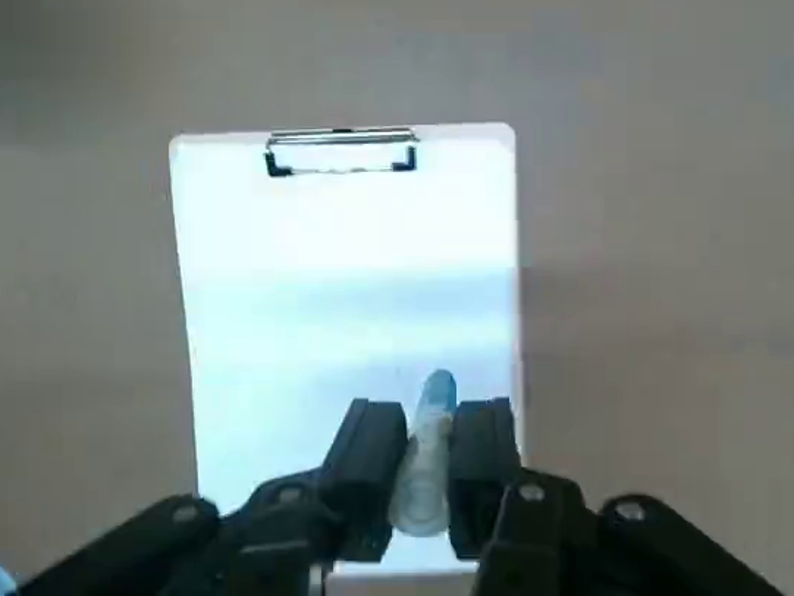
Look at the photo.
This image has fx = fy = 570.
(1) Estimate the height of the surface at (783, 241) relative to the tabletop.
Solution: 0.0 cm
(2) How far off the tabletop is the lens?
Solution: 37.8 cm
